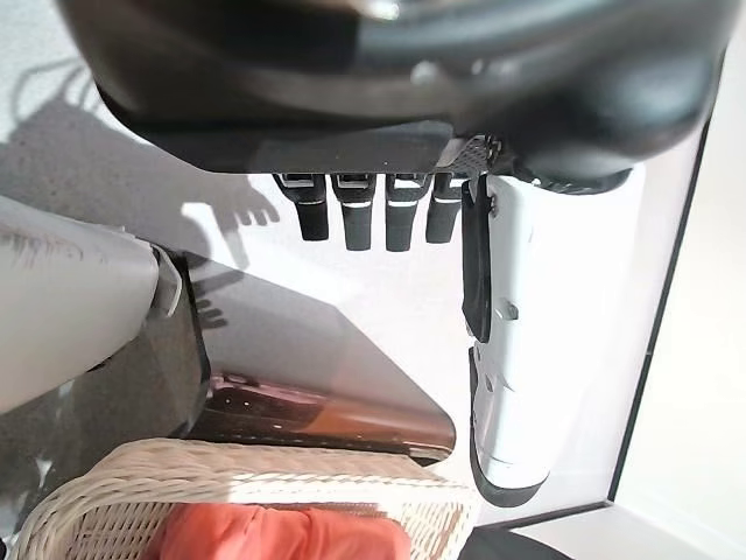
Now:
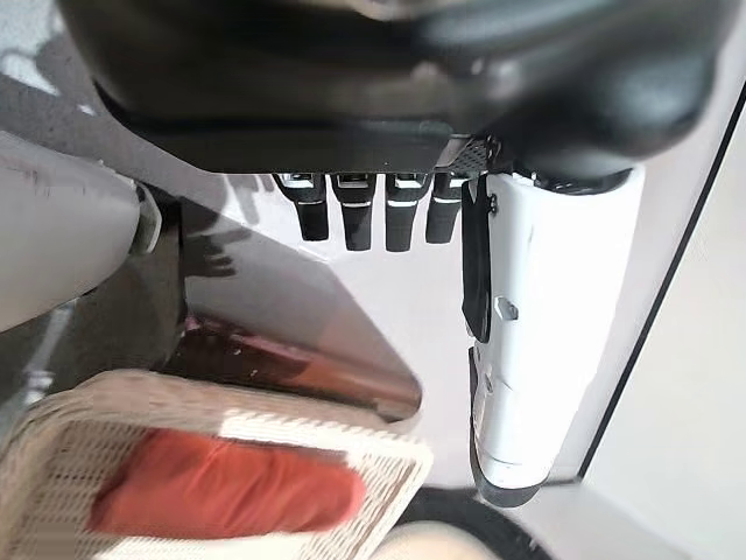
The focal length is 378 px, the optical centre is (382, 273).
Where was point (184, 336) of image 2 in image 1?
[211, 396]
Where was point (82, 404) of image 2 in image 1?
[105, 487]
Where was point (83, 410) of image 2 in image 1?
[108, 494]
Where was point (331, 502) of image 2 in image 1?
out of view
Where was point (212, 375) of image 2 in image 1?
[239, 435]
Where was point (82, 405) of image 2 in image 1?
[105, 488]
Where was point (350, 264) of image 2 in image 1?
[354, 301]
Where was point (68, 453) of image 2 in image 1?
[89, 542]
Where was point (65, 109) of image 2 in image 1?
[62, 176]
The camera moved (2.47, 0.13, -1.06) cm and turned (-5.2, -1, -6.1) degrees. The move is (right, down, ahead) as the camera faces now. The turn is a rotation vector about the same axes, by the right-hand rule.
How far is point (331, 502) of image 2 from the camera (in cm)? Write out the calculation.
Match in image 1: out of view, so can't triangulate
Depth ≈ 38.8 cm
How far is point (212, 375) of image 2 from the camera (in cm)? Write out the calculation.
Match in image 1: (239, 435)
Lens distortion: small
Without the rotation = (239, 435) rotated by (5.2, 1, 6.1) degrees = (237, 380)
Disparity in x = 237 - 212 = 25 px
Pixels from centre = 237 - 382 = -145 px
Depth = (focal length · move right - pixels from centre · move ahead) / disparity = (378 · 2.47 - (-145) · (-1.06)) / 25 = (933.66 - 153.7) / 25 = 779.96 / 25 = 31.2 cm
